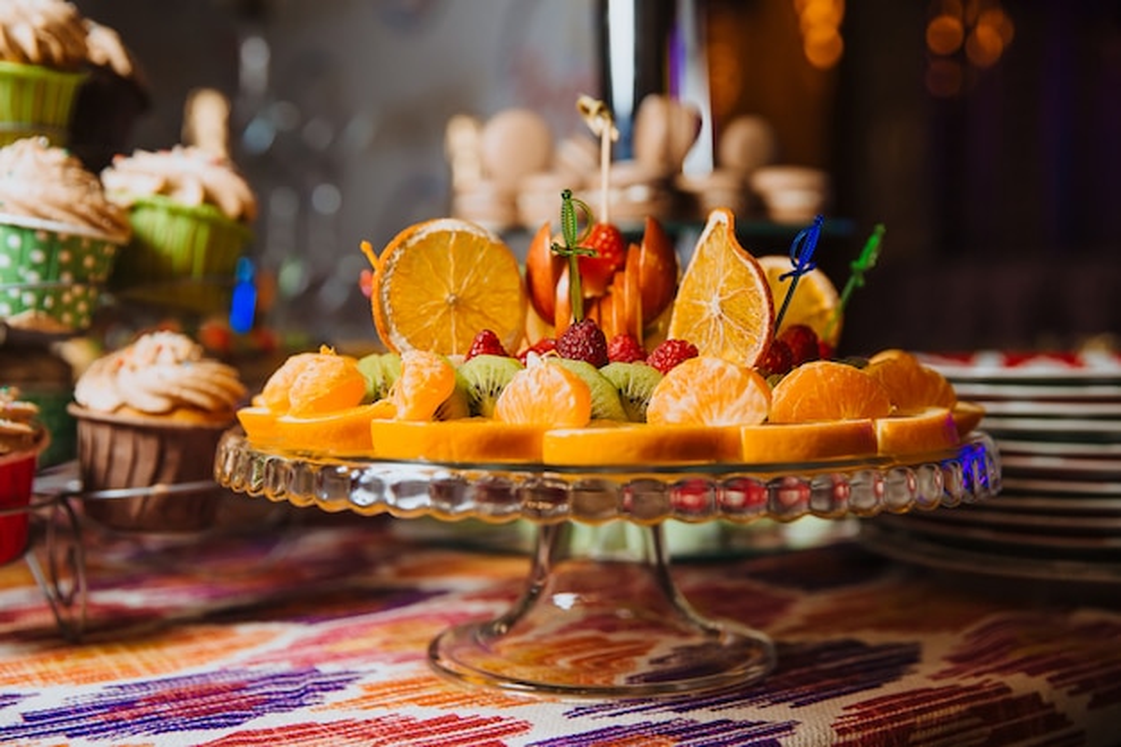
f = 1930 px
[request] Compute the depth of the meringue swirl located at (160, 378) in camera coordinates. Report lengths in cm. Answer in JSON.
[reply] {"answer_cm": 84.0}
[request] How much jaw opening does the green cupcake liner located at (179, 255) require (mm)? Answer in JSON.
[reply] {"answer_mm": 58}
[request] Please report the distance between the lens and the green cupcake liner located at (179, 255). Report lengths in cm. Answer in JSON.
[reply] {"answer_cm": 89.9}
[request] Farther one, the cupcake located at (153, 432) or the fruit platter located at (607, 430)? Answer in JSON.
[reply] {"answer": "cupcake"}
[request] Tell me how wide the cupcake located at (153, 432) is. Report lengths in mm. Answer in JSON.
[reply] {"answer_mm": 66}
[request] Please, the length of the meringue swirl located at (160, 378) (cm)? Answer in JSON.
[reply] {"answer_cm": 7.1}
